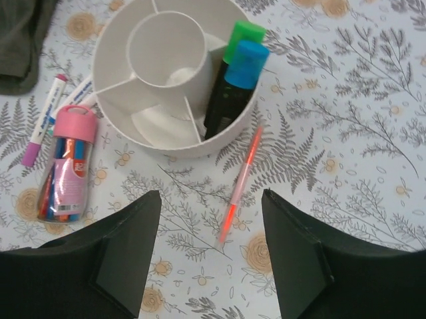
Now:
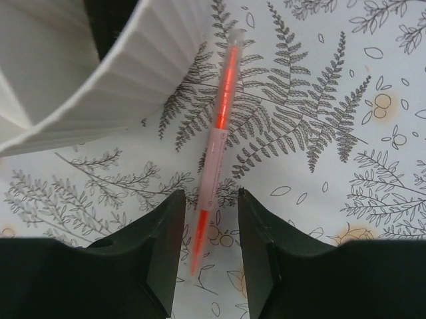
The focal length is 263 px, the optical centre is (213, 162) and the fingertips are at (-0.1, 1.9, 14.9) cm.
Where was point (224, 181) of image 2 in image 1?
[245, 192]
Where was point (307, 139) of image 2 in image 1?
[291, 176]
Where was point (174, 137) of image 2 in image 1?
[223, 165]
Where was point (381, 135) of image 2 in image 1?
[329, 180]
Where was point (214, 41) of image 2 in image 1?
[251, 122]
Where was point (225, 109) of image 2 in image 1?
[252, 154]
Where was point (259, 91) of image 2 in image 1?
[270, 149]
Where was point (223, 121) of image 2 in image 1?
[250, 160]
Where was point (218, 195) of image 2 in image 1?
[241, 200]
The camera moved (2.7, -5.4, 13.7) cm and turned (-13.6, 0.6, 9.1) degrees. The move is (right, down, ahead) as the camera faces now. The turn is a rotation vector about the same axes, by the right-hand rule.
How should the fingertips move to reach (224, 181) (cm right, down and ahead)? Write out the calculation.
In image 1: (245, 192)
Lens distortion: small
With the camera's turn undone = (245, 192) rotated by (13.6, -0.6, -9.1) degrees = (242, 124)
Parallax in y = 124 - 181 = -57 px
Pixels from centre = 124 - 162 = -38 px
Depth = (focal length · move down - pixels from centre · move ahead) / parallax = (263 · (-5.4) - (-38) · 13.7) / (-57) = (-1420.2 - (-520.6)) / (-57) = -899.6 / (-57) = 15.8 cm
Right of the camera = (x - centre x) · depth / focal length = (224 - 213) · 15.8 / 263 = 0.7 cm
Down from the camera = (y - centre y) · depth / focal length = (181 - 162) · 15.8 / 263 = 1.1 cm
From the fingertips = (right, down, depth) - fingertips = (0.7, 1.1, 15.8) - (-0.1, 1.9, 14.9) = (0.8, -0.8, 0.9) cm
Between the fingers? maybe
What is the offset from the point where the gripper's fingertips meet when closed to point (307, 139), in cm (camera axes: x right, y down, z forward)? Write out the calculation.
In image 1: (291, 176)
Lens distortion: small
With the camera's turn undone = (291, 176) rotated by (13.6, -0.6, -9.1) degrees = (286, 101)
Parallax in y = 101 - 139 = -38 px
Pixels from centre = 101 - 162 = -61 px
Depth = (focal length · move down - pixels from centre · move ahead) / parallax = (263 · (-5.4) - (-61) · 13.7) / (-38) = (-1420.2 - (-835.7)) / (-38) = -584.5 / (-38) = 15.4 cm
Right of the camera = (x - centre x) · depth / focal length = (307 - 213) · 15.4 / 263 = 5.5 cm
Down from the camera = (y - centre y) · depth / focal length = (139 - 162) · 15.4 / 263 = -1.3 cm
From the fingertips = (right, down, depth) - fingertips = (5.5, -1.3, 15.4) - (-0.1, 1.9, 14.9) = (5.6, -3.2, 0.5) cm
Between the fingers? no
